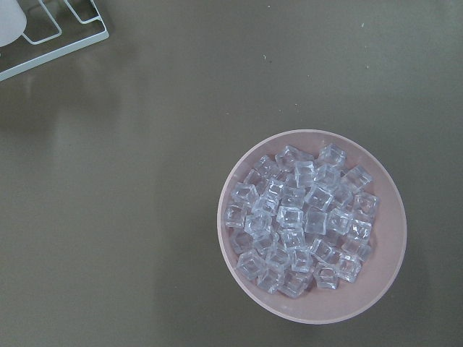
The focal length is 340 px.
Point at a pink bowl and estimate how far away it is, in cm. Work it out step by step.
Position in the image: (320, 306)
Endpoints: (311, 129), (311, 323)
Apparent span = 323 − 129 = 194 px
Actual span ≈ 19.9 cm
Depth = focal length × actual span / apparent span = 340 × 19.9 / 194 = 34.9 cm
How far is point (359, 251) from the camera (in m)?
0.38
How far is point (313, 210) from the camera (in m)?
0.38
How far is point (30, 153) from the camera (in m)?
0.44
